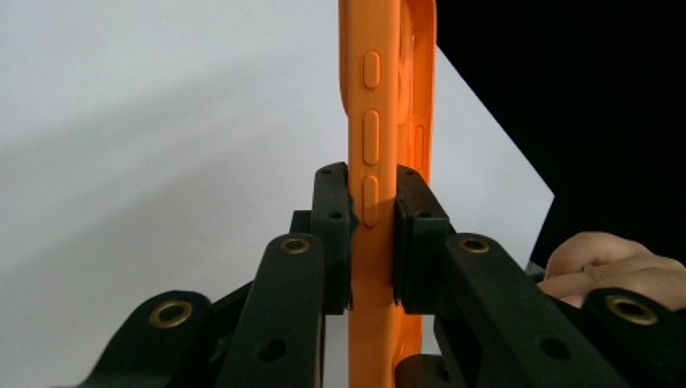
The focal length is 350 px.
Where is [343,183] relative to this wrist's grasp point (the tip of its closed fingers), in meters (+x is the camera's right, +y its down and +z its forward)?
(-0.010, -0.005, -0.012)

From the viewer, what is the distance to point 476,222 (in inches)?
13.81

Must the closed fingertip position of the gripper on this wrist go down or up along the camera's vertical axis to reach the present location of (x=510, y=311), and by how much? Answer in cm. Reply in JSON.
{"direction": "down", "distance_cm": 1.7}

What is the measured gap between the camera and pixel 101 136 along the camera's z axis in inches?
7.47

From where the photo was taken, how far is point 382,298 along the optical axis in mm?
97

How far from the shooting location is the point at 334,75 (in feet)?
1.04

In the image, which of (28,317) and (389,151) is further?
(28,317)

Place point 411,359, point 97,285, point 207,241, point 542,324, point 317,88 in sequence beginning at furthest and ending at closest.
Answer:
point 317,88
point 207,241
point 97,285
point 411,359
point 542,324

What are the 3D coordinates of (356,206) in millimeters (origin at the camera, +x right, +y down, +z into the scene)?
(4, 3, 92)

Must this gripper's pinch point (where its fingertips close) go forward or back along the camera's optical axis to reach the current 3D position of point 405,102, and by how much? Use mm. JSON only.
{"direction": "forward", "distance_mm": 29}

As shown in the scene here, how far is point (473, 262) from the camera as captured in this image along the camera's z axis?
0.228ft

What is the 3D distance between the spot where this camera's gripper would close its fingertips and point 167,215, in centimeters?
13.5

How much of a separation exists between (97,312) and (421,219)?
0.529ft

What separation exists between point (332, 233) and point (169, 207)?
0.15m

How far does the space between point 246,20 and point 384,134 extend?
247mm

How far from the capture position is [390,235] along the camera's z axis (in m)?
0.09

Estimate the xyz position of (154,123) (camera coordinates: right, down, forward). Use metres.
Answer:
(-0.112, -0.042, 0.209)

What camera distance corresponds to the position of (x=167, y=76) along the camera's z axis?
8.84 inches

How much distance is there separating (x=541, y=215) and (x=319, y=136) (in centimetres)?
31.3

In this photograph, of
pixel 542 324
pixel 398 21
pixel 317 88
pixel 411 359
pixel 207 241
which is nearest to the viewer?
pixel 542 324

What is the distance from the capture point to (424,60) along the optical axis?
5.87 inches

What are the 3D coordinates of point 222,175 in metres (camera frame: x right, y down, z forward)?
(-0.076, -0.012, 0.221)

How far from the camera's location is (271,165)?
24.3 cm

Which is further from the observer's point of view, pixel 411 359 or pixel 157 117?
pixel 157 117

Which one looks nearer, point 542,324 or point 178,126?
point 542,324

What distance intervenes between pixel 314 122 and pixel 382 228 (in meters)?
0.20
